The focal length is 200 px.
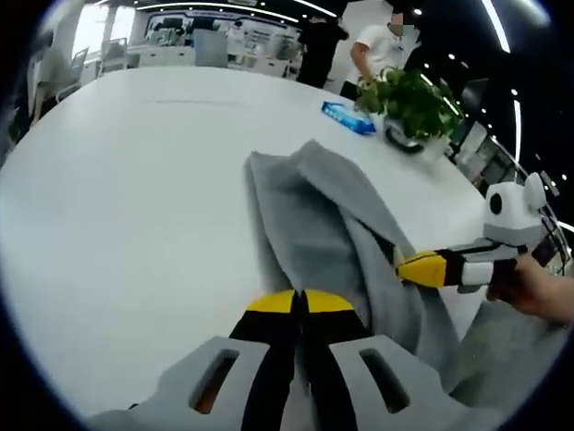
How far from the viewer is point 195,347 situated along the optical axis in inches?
3.70

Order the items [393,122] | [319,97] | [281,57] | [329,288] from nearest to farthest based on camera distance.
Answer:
1. [329,288]
2. [393,122]
3. [319,97]
4. [281,57]

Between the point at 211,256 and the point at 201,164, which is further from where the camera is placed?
the point at 201,164

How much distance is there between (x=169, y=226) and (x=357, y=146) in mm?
416

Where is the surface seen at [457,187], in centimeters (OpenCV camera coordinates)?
(77.4, -12.0, 63.7)

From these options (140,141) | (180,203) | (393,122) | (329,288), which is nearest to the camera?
(329,288)

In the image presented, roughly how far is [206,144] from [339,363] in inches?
10.68

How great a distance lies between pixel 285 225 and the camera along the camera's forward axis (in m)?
0.164

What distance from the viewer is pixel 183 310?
108mm

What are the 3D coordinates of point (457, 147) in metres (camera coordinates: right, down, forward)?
(1.645, -0.642, 1.275)

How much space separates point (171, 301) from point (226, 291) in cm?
4.2

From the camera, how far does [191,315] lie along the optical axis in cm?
10.7

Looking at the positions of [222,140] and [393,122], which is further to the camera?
[393,122]

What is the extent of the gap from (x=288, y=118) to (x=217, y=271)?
0.373 metres

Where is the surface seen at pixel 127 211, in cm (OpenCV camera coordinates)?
(-14.8, -0.2, 13.7)

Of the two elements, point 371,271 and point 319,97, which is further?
point 319,97

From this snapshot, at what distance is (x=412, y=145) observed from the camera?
1.741ft

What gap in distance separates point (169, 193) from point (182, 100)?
30.3 centimetres

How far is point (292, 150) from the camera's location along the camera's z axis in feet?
0.975

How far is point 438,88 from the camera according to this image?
1.293 ft

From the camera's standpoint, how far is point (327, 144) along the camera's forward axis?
1.184 ft

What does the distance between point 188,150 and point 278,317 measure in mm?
227

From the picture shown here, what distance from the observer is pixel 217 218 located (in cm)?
16.8
